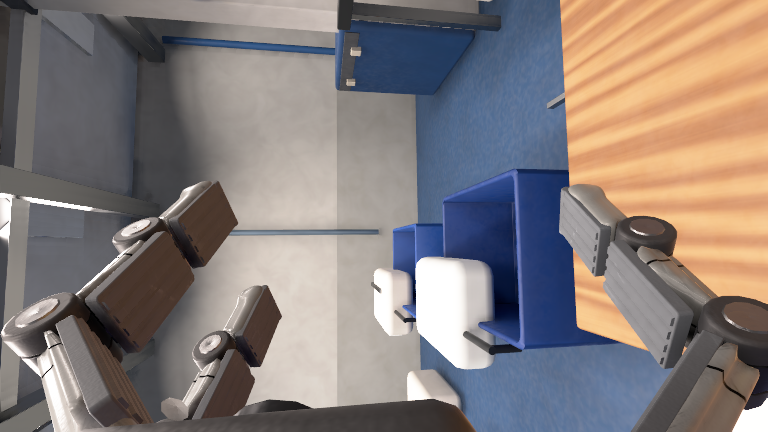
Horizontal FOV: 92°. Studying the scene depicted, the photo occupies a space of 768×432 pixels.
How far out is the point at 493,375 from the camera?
119.53 inches

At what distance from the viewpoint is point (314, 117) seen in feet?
17.91

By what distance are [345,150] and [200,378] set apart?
17.792ft

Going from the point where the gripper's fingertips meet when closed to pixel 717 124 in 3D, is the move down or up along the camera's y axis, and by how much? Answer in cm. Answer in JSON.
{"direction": "up", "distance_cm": 13.0}

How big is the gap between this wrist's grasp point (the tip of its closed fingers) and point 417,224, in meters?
2.77

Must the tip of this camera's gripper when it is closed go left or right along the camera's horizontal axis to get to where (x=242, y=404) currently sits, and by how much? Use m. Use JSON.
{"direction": "left", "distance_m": 0.059}

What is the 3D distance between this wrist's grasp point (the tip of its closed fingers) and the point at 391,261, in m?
5.30

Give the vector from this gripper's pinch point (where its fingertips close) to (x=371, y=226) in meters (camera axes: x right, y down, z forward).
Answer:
(-0.189, 0.147, 5.250)

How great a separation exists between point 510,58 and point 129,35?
178.82 inches

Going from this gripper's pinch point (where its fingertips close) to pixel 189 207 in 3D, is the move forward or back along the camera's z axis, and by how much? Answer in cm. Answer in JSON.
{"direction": "back", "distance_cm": 2.9}

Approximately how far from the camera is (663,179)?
1.882ft

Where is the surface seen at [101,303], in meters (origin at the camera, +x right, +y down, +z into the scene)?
(-0.068, 0.021, 0.089)

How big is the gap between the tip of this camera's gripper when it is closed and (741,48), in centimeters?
58.7

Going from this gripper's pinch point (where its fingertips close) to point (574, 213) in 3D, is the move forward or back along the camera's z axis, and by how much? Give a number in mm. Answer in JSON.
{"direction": "back", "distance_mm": 24}

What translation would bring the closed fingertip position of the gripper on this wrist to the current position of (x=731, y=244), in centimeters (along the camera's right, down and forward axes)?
(44.4, 3.0, 32.4)

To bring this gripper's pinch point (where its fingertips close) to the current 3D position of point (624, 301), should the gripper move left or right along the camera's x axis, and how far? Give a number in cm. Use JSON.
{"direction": "right", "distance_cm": 6.3}

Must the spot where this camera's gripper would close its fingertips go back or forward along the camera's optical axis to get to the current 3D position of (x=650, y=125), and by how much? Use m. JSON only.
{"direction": "forward", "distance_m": 0.443}

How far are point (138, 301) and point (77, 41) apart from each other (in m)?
5.17

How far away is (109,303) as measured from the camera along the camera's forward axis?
0.09 metres

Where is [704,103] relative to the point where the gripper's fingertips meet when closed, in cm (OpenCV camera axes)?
(43.9, -16.3, 35.8)
